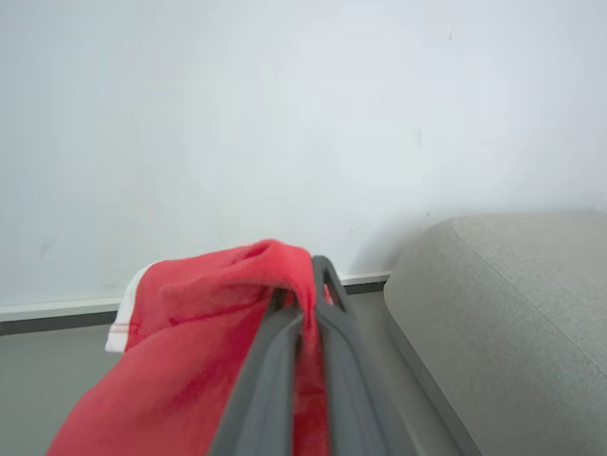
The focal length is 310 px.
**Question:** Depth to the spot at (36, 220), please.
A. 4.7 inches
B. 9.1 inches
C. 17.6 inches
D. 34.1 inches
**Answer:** C

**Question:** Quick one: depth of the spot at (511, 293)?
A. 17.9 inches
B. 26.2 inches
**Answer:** A

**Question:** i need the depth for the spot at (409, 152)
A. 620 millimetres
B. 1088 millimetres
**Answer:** A

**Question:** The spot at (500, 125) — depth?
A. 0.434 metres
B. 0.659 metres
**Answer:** B

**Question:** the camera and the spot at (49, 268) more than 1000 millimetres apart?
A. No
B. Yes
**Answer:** A

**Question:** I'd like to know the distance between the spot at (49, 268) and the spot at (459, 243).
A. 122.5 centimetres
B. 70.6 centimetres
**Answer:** B

